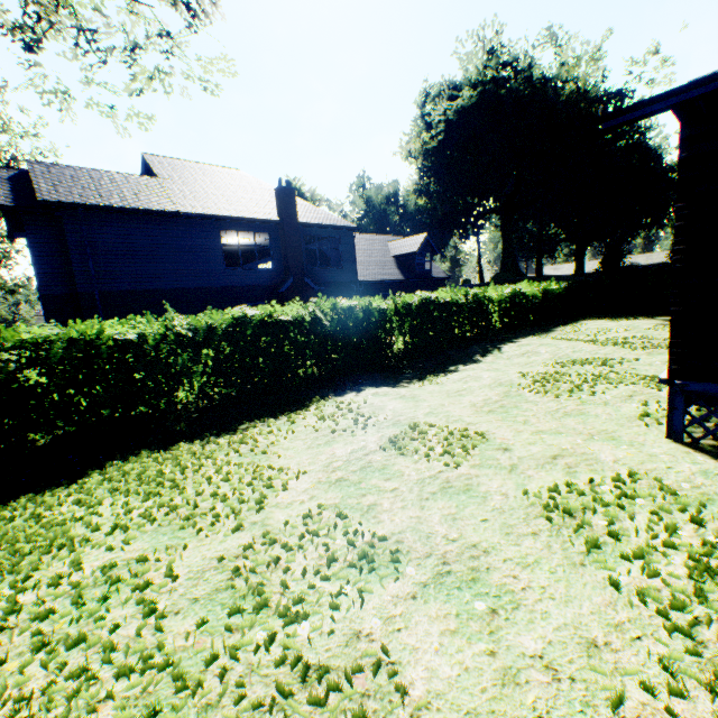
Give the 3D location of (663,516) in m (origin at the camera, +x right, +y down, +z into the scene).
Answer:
(2.96, 1.53, 3.48)

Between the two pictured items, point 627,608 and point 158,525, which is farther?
point 158,525

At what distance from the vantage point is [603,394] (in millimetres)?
7824

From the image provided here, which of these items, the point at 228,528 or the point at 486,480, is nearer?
the point at 228,528

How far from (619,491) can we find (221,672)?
4080 mm

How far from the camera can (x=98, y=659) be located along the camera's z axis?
260 cm

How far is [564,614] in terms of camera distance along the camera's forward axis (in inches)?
102

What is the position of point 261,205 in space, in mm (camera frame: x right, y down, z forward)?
(-5567, -8785, 20594)

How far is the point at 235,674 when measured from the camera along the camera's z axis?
239 centimetres

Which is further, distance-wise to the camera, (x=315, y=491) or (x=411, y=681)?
(x=315, y=491)

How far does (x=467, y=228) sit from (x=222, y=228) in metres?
45.5

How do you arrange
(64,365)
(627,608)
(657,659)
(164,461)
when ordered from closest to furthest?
(657,659) < (627,608) < (164,461) < (64,365)

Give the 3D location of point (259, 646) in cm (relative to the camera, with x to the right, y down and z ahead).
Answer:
(-71, 205, 255)

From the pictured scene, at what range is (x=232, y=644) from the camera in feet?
8.38

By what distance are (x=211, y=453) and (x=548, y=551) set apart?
5.01 meters

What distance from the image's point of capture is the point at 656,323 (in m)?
16.8

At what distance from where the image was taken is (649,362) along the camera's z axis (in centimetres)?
1009

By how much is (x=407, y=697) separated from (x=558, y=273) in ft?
264

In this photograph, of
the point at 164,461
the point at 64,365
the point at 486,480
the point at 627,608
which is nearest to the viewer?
the point at 627,608

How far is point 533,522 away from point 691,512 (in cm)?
139

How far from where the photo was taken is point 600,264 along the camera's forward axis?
105ft

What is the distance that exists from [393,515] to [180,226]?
1760cm

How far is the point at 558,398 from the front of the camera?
793 cm
